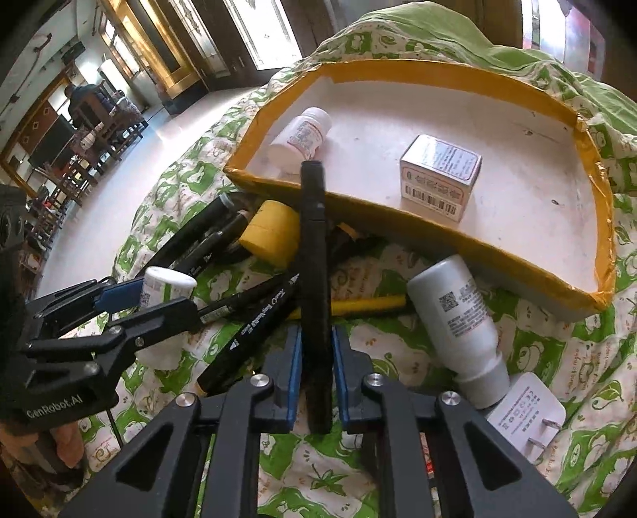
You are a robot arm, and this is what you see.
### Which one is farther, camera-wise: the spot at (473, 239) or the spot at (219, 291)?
The spot at (219, 291) is further away.

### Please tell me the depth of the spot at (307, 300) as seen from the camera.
It's roughly 113 mm from the lens.

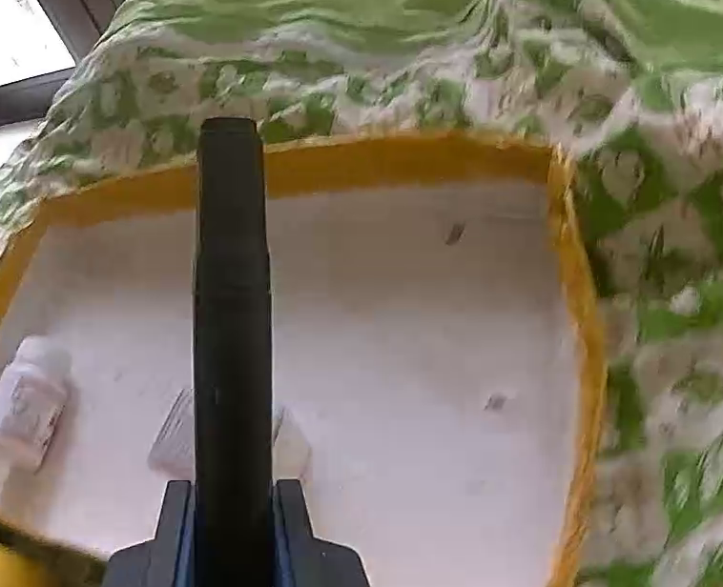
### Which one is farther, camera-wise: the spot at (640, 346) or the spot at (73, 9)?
The spot at (73, 9) is further away.

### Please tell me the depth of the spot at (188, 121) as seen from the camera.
It's roughly 350 mm from the lens.

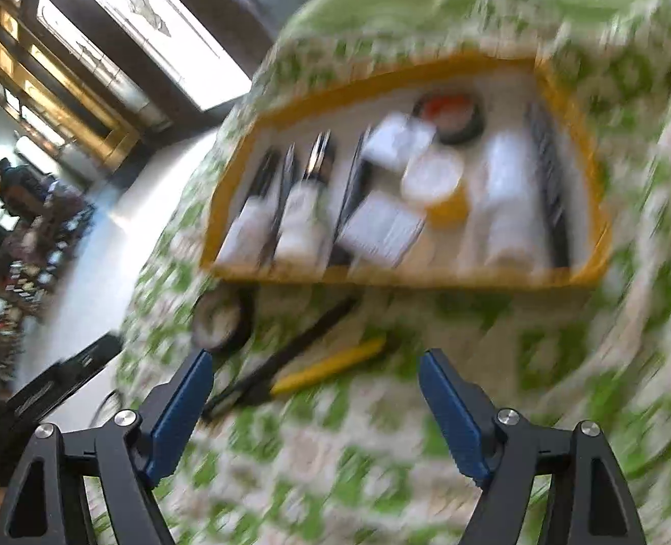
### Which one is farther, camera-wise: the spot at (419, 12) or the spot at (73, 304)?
The spot at (73, 304) is further away.

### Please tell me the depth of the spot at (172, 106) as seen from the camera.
It's roughly 1719 mm from the lens.

